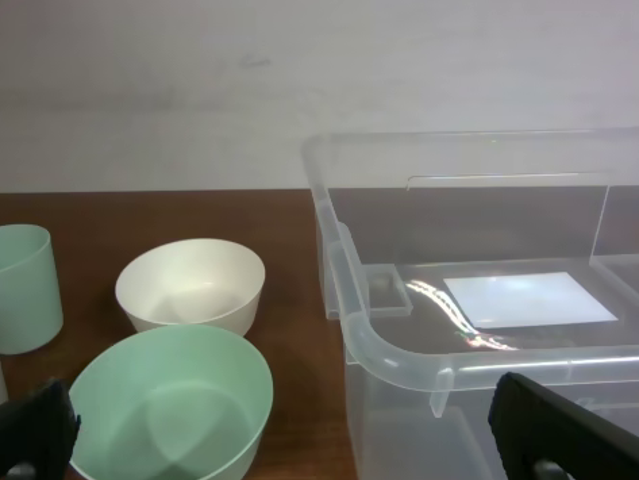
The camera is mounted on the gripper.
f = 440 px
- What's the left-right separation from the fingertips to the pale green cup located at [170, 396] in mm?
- left by 81 mm
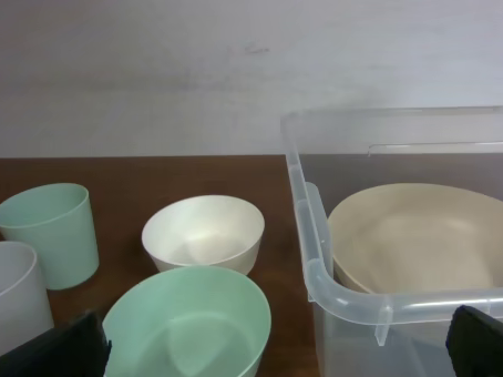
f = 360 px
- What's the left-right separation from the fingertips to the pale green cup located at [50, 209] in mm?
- left by 230 mm
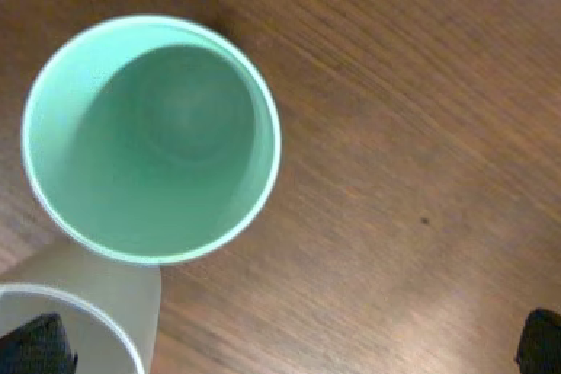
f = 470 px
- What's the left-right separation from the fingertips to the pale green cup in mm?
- left by 70 mm
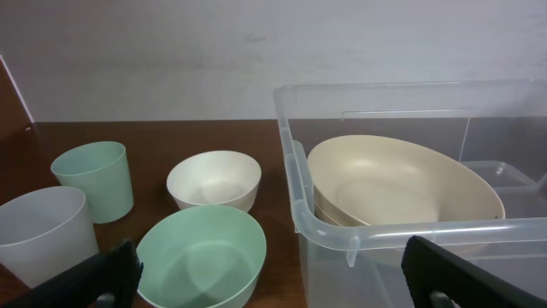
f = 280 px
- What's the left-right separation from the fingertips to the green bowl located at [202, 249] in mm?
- left by 80 mm
